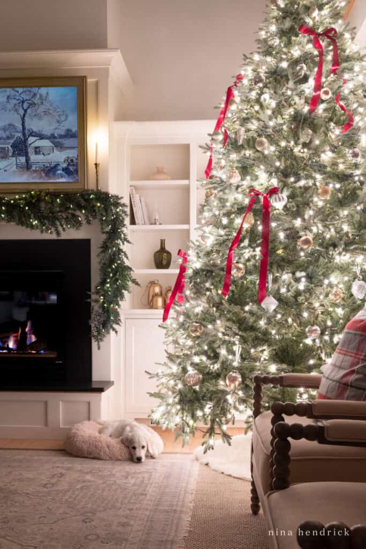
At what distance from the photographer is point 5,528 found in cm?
215

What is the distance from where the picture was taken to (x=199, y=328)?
2.65 m

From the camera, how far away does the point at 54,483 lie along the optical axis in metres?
2.68

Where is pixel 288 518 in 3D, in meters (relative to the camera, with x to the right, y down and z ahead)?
(0.22, 0.51, 1.04)

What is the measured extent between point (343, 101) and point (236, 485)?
2131 millimetres

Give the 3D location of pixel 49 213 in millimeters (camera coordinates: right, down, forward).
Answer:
(-987, -450, 3701)

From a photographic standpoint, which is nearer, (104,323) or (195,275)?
(195,275)

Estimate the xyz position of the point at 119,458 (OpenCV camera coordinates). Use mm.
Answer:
(-399, 1148, 3129)

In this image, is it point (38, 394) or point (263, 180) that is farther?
point (38, 394)

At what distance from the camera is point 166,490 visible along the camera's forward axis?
261cm

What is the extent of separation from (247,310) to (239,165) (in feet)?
2.61

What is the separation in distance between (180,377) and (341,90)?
5.76 ft

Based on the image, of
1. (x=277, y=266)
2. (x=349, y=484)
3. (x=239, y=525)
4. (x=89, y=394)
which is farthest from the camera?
(x=89, y=394)

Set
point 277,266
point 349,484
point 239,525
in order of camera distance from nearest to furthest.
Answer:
point 349,484 → point 239,525 → point 277,266

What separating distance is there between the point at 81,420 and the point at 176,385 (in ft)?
3.98

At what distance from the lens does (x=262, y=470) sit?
63.6 inches

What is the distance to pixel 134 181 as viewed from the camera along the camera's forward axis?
13.7 feet

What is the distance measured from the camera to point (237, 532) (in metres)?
2.12

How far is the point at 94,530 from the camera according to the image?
212 cm

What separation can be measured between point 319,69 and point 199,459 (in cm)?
235

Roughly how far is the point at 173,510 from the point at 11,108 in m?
3.07

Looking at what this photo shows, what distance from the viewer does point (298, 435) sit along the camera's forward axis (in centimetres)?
125

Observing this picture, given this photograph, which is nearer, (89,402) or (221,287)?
(221,287)
